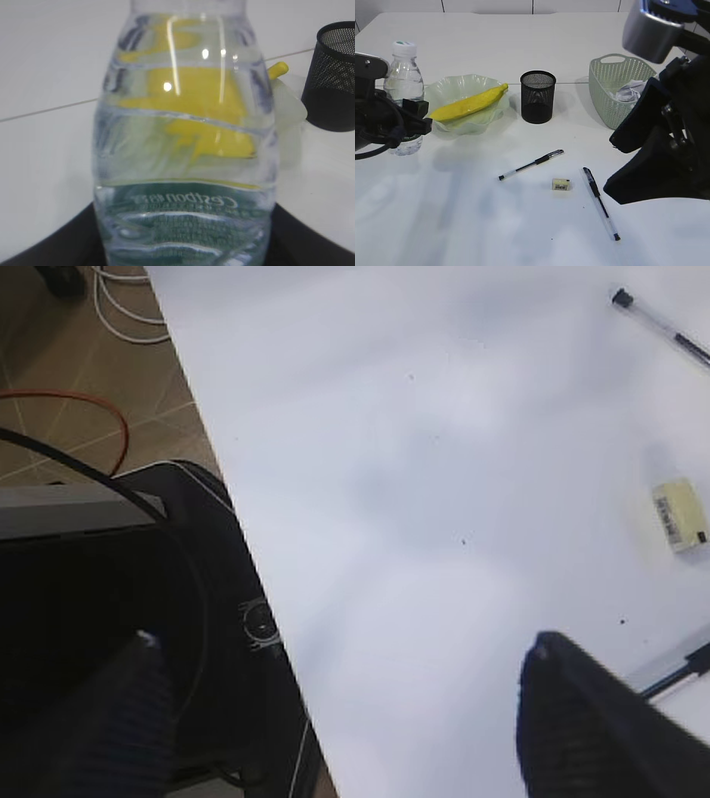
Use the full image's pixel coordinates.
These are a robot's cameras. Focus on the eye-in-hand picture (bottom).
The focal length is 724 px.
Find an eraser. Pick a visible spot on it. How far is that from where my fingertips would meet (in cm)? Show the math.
Where the fingertips would meet: at (340, 654), depth ≈ 12.1 cm
Eraser: at (682, 515), depth ≈ 33.8 cm
Forward = object depth - fingertip depth = 33.8 - 12.1 = 21.7 cm
Right of the fingertips ≈ 15.7 cm
Down from the fingertips ≈ -2.0 cm
Straight-line distance = √(forward² + right² + down²) = √(21.7² + 15.7² + (-2.0)²) = 26.9 cm
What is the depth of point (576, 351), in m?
0.380
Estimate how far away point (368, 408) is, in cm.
38.4
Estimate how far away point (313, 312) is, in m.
0.398
